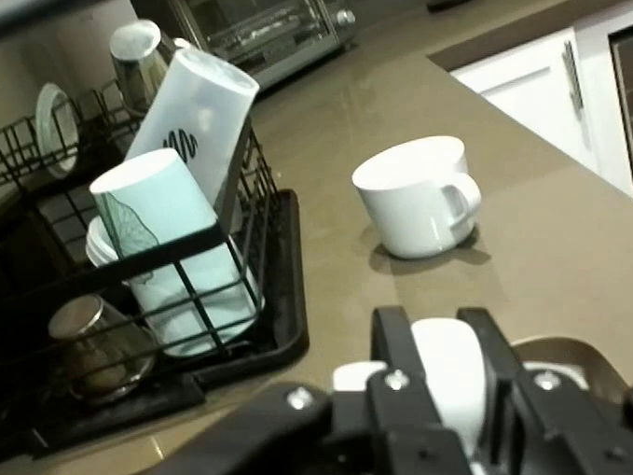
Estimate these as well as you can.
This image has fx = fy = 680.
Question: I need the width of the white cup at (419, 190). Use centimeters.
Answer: About 8.6 centimeters, judging by the image.

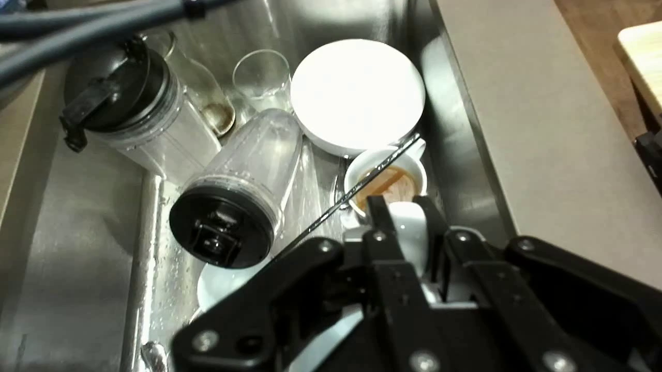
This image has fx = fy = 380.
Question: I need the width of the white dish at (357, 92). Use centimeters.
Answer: About 15.8 centimeters, judging by the image.

